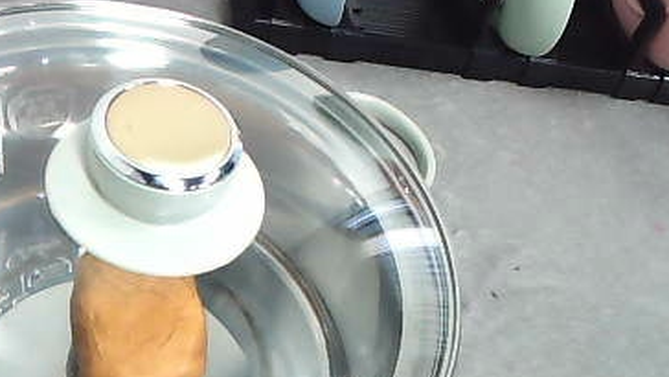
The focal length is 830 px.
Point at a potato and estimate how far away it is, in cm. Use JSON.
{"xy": [138, 342], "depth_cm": 31.9}
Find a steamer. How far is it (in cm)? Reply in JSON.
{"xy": [83, 359], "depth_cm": 32.8}
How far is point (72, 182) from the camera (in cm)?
26.8
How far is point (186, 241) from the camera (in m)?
0.27
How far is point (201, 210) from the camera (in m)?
0.26
